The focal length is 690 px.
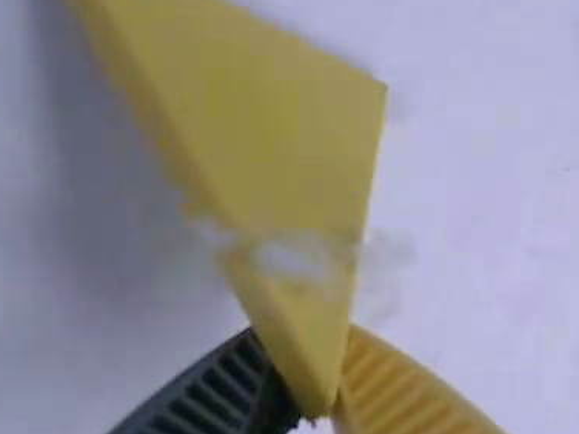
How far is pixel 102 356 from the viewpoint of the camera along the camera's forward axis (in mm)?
130

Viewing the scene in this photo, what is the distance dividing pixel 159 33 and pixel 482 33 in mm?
69

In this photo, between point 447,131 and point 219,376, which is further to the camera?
point 447,131

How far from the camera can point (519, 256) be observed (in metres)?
0.146

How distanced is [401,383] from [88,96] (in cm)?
7.6

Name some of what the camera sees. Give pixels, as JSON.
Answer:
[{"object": "yellow triangle", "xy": [247, 134]}]

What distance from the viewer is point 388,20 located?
141 millimetres

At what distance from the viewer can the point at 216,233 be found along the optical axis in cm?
11.2

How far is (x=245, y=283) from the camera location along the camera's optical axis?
111 mm

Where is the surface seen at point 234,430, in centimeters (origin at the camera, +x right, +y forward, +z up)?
(-0.7, 9.8, -2.9)

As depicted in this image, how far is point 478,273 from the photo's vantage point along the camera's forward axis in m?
0.144

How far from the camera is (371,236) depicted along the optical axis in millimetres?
140

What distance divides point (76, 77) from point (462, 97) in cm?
7.6

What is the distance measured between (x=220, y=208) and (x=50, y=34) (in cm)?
4.9

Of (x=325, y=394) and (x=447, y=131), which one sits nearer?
(x=325, y=394)

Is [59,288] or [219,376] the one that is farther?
[59,288]

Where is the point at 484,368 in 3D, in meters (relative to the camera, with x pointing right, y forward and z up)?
(0.041, 0.145, -0.032)

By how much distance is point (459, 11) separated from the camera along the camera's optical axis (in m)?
0.144
